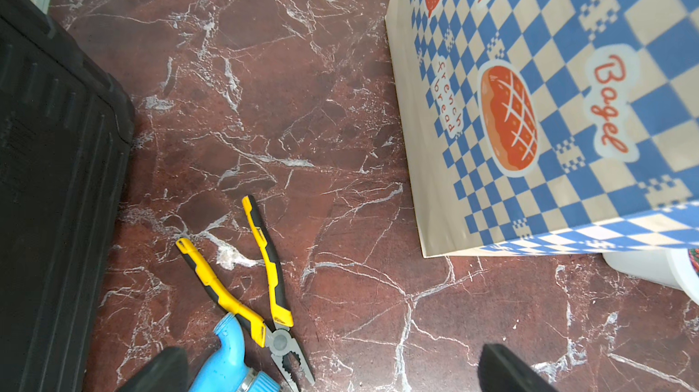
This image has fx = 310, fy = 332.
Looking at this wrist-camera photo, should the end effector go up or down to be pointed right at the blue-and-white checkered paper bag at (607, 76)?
Up.
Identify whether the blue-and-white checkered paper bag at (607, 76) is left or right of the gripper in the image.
Right.
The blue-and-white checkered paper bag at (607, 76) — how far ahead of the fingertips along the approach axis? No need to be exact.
0.04 meters.
